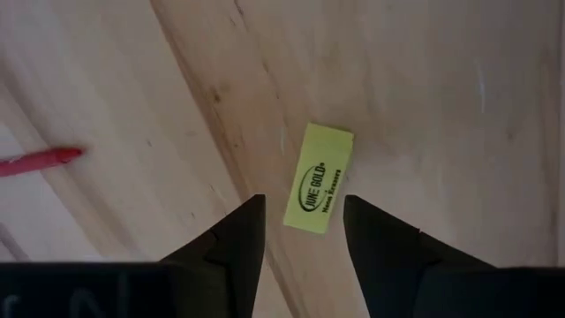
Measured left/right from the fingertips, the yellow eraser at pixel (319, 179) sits 0.5 centimeters right.
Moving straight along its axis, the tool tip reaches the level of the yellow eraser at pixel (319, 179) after 2.1 centimeters.
